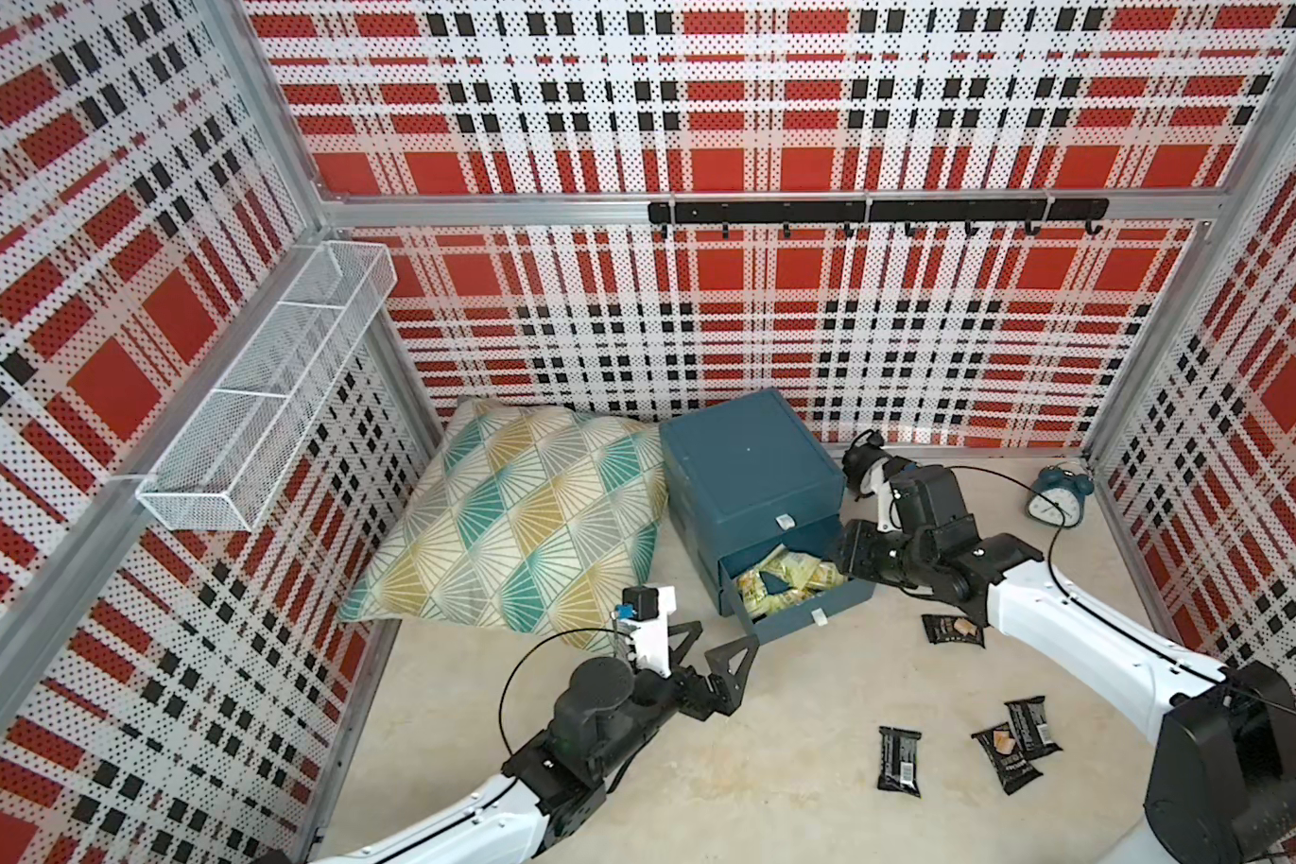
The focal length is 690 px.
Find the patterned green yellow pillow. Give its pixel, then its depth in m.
(545, 521), 0.946 m
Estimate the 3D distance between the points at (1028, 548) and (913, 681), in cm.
38.8
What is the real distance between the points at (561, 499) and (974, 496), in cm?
55.7
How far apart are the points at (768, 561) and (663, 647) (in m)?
0.308
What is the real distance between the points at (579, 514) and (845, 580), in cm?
37.8
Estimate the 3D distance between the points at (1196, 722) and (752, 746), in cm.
56.0
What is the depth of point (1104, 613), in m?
0.546
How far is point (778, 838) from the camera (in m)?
0.841
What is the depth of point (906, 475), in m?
0.712
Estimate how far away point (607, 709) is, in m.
0.596
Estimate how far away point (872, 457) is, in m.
1.123
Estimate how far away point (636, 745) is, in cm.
67.6
